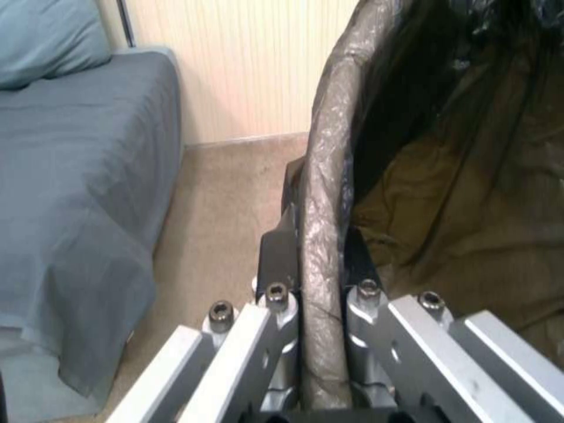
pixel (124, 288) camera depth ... 16.6 in
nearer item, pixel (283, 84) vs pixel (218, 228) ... pixel (218, 228)
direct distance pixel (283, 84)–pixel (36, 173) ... 30.7 in
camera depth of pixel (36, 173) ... 16.1 in
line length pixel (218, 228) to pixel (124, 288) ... 15.2 in
